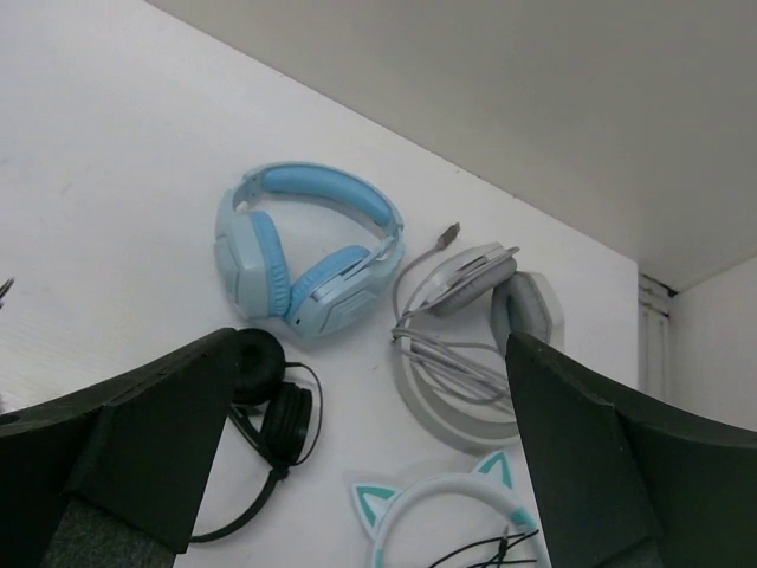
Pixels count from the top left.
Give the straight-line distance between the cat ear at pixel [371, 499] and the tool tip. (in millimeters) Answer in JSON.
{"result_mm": 327}

